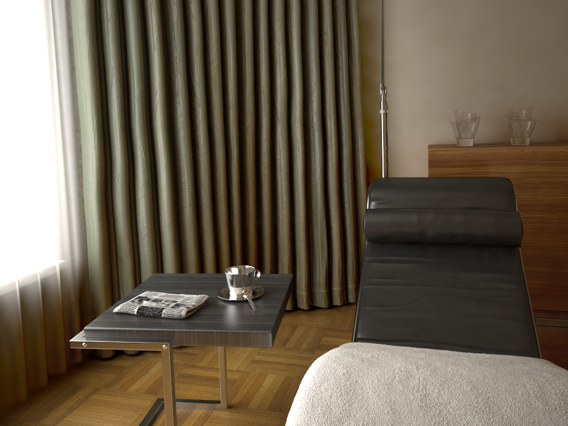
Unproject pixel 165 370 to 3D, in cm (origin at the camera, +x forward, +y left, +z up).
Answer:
(135, 31, -41)

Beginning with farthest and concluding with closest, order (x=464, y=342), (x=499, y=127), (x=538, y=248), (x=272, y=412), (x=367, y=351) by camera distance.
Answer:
(x=499, y=127)
(x=538, y=248)
(x=272, y=412)
(x=464, y=342)
(x=367, y=351)

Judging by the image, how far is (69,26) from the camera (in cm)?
213

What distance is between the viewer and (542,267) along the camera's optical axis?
2505mm

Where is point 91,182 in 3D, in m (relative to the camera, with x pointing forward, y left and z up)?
(2.20, 0.85, 0.13)

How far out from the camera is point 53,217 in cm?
206

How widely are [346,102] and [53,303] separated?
5.76 ft

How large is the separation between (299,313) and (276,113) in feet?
3.65

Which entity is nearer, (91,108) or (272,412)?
(272,412)

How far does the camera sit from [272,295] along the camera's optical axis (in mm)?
1585

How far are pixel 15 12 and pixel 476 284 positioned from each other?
195 centimetres

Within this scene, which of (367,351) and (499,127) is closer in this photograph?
(367,351)

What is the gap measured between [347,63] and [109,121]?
52.0 inches

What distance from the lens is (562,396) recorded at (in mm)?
996

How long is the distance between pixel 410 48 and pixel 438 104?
0.37 metres

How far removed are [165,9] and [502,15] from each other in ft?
6.05

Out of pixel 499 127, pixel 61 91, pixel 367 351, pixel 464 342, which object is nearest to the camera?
pixel 367 351

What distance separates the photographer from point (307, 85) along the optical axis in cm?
269

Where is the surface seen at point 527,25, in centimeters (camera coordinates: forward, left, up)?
(270, -135, 104)

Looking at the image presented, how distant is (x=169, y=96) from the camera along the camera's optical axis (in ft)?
7.64

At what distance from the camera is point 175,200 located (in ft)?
7.93

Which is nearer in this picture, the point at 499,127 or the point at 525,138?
the point at 525,138

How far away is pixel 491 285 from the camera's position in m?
1.77
